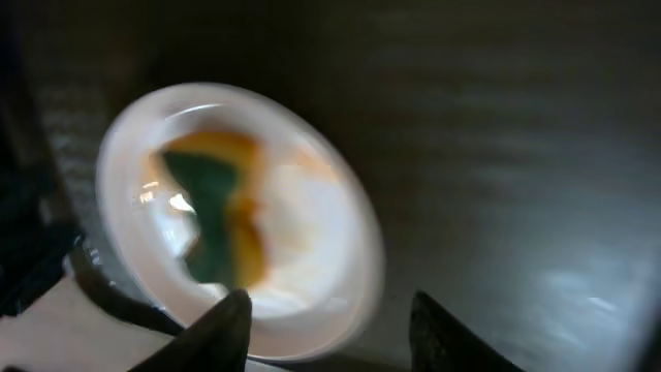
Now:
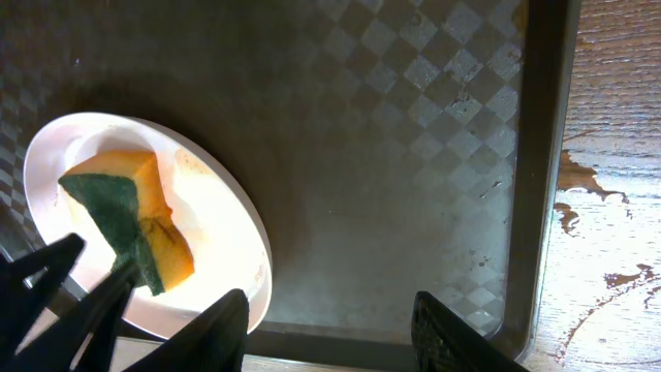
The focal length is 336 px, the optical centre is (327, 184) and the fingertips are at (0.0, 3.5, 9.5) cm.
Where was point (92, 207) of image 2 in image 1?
[191, 190]
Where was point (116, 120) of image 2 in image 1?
[238, 99]
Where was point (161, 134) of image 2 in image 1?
[290, 126]
